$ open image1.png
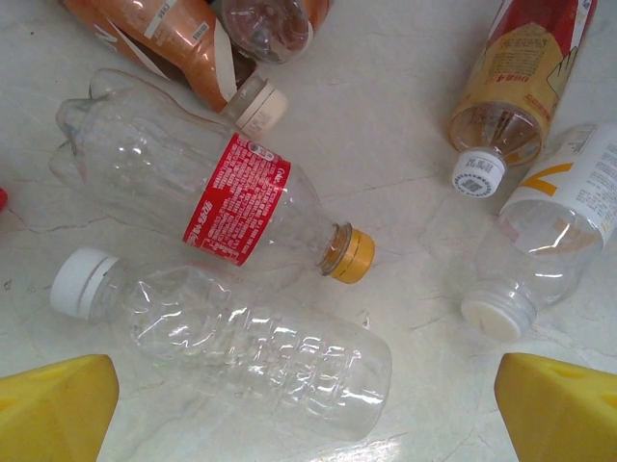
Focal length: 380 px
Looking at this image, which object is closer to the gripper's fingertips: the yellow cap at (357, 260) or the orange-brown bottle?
yellow cap

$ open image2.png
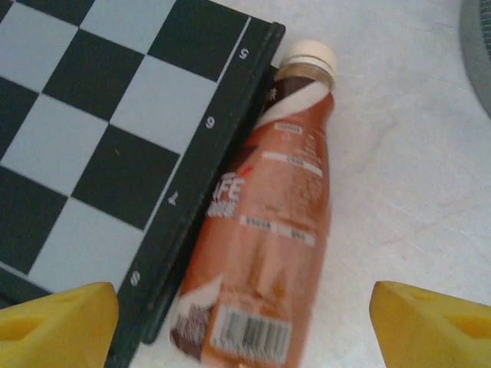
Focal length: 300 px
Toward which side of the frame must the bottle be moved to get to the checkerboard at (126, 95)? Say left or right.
left

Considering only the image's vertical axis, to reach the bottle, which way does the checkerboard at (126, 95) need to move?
down

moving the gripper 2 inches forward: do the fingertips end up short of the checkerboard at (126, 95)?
yes

